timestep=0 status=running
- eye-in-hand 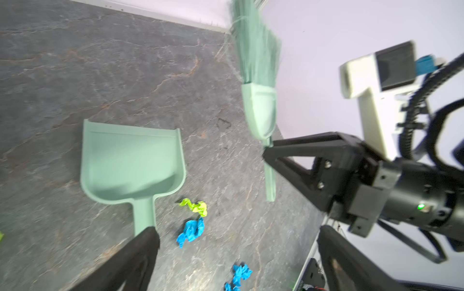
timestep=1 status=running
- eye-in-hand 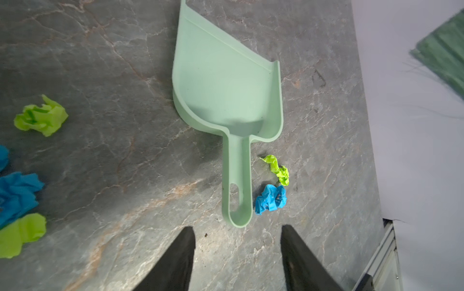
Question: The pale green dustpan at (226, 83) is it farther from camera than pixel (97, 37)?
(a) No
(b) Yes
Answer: b

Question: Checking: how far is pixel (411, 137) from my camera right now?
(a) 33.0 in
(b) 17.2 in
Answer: b

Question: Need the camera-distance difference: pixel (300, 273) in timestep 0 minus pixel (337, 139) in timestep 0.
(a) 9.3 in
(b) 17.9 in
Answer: a

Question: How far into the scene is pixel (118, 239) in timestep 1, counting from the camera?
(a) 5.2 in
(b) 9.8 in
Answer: a

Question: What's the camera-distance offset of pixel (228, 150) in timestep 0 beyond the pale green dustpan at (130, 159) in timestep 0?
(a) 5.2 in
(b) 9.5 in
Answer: a

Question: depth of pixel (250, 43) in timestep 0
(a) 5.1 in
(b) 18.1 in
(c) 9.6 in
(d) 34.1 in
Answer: a

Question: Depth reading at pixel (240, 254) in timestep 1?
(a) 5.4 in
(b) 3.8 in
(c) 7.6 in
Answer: c

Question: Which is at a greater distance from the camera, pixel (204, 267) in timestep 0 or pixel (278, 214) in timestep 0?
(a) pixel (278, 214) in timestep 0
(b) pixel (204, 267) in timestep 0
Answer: a

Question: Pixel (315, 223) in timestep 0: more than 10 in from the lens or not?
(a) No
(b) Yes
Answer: b

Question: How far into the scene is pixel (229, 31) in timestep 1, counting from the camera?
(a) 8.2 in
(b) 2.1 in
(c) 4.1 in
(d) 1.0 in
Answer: a

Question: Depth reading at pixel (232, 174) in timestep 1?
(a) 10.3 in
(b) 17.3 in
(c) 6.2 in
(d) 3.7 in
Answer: c

